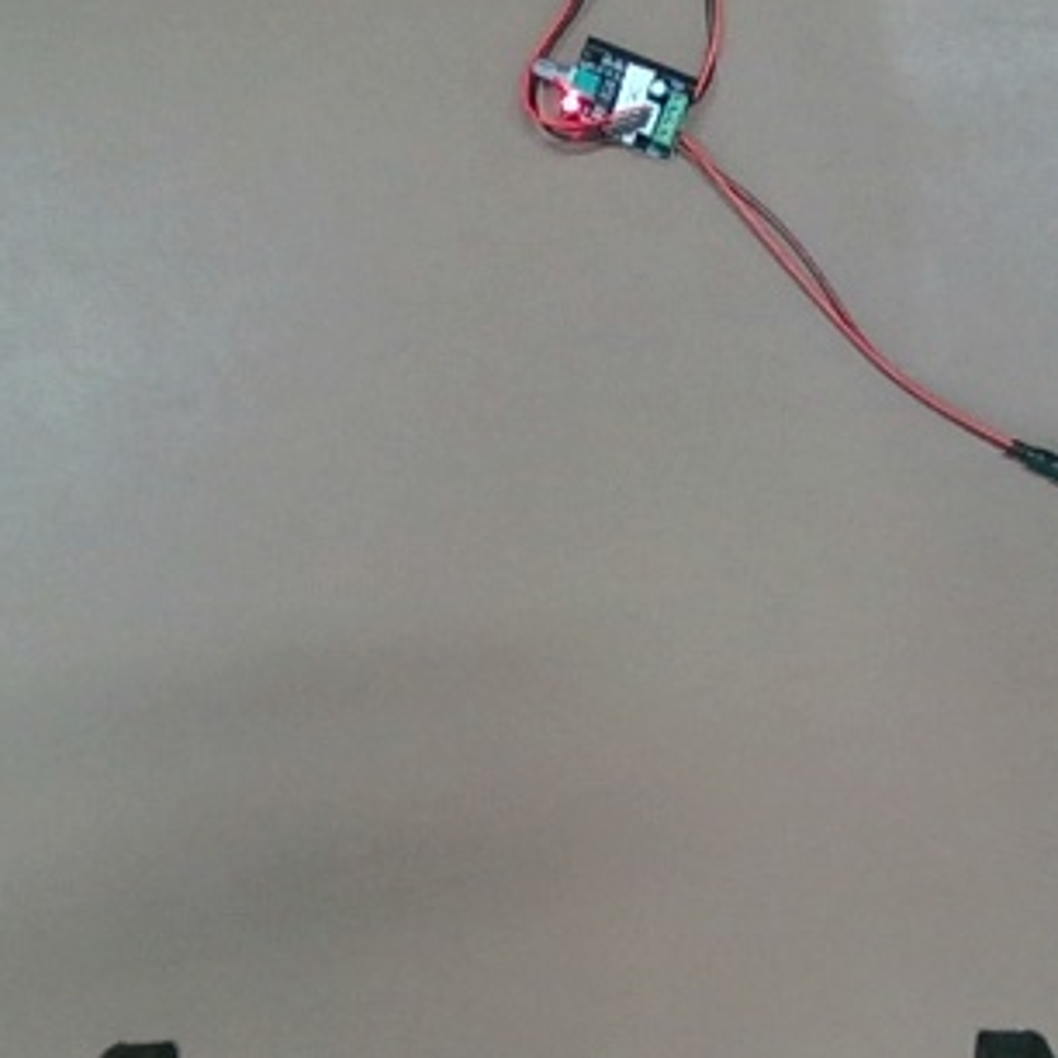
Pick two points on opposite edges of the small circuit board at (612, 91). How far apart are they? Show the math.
Physical span ≈ 4.9 cm
Edges: (570, 74), (682, 121)
Span in the image = √((682 - 570)² + (121 - 74)²) = 121 px
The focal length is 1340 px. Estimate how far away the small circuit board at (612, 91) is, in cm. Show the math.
Distance = focal length × physical span / span in the image = 1340 × 4.9 / 121 = 54.3 cm
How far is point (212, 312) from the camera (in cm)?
57.7
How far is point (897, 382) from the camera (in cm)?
56.8
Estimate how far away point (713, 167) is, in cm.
55.7
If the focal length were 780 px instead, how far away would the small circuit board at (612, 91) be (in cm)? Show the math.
Distance = focal length × physical span / span in the image = 780 × 4.9 / 121 = 31.6 cm
